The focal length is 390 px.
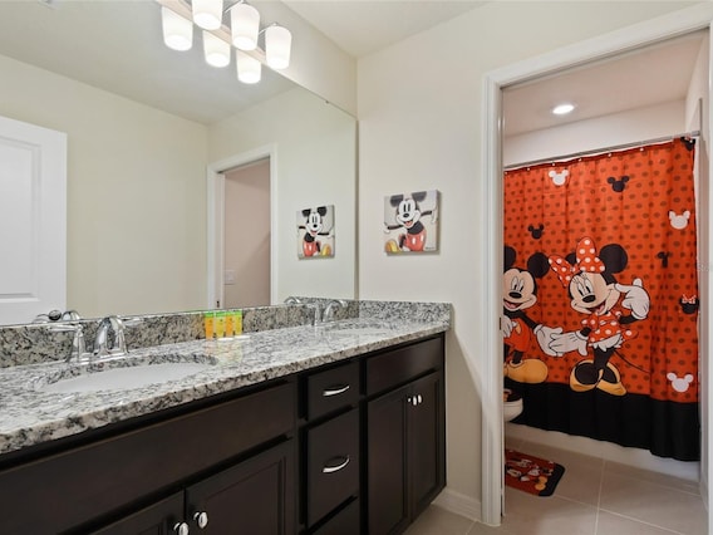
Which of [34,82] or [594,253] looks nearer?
[34,82]

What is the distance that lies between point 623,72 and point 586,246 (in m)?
0.99

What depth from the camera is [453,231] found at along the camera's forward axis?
194 cm

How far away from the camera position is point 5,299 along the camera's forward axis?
103 cm

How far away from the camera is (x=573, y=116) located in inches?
110

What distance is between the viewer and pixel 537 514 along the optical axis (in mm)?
1902

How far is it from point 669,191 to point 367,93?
5.88ft

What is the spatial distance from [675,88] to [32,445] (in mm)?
3282

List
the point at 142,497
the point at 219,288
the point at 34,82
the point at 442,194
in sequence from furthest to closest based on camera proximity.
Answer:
1. the point at 442,194
2. the point at 219,288
3. the point at 34,82
4. the point at 142,497

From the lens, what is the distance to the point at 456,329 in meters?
1.93

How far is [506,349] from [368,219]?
1.42m

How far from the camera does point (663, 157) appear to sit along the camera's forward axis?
232cm

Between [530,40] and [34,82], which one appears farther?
[530,40]

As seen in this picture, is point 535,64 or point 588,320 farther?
point 588,320

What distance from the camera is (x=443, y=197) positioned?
6.49 feet

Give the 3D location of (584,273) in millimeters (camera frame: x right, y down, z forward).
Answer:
(1427, 36, 2547)

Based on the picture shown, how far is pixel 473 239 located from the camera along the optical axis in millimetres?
1887

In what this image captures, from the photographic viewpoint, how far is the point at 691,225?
224 centimetres

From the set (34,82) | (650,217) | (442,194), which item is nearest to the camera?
(34,82)

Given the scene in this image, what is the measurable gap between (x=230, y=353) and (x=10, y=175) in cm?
77

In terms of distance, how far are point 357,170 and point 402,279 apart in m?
0.68

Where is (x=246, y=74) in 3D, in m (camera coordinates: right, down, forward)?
(-0.49, -0.85, 1.73)

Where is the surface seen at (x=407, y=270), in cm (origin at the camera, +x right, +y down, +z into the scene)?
(26, 2, 208)
